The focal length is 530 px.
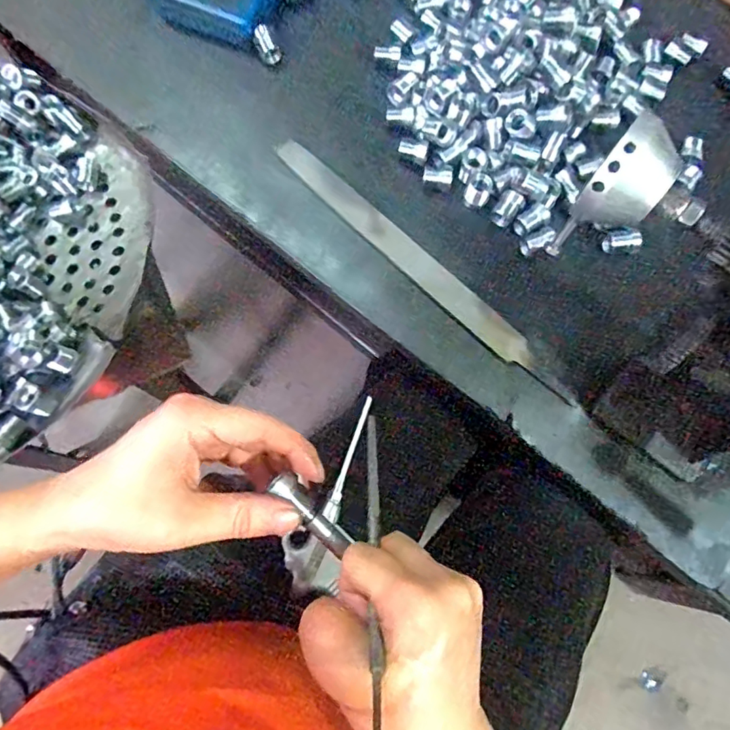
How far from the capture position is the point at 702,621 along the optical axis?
0.904 m

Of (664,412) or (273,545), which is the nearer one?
(664,412)

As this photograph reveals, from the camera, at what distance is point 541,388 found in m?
0.388

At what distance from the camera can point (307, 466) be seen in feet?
0.878

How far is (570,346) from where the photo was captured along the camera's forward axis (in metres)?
0.391

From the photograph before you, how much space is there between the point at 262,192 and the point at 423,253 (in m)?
0.139

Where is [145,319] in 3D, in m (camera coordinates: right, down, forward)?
(-0.215, -0.044, 0.515)

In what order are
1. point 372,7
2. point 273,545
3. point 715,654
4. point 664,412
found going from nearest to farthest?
point 664,412 → point 273,545 → point 372,7 → point 715,654

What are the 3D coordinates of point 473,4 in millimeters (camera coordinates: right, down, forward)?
(96, -319, 467)

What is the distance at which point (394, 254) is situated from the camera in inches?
16.21

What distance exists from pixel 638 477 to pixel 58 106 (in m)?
0.582

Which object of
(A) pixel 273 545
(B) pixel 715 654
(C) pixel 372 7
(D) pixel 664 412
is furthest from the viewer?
(B) pixel 715 654

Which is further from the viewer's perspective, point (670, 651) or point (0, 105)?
point (670, 651)

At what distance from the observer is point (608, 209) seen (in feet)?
0.804

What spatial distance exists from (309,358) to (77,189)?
55.8 centimetres

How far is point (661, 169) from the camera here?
236 millimetres

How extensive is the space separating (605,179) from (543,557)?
0.302 m

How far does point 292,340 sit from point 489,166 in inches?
24.70

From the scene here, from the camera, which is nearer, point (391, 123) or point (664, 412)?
point (664, 412)

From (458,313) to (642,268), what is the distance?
0.473 feet

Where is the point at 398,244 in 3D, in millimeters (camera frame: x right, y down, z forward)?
(26, -94, 412)

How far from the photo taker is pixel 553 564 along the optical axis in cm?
41.7

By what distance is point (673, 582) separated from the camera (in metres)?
0.382
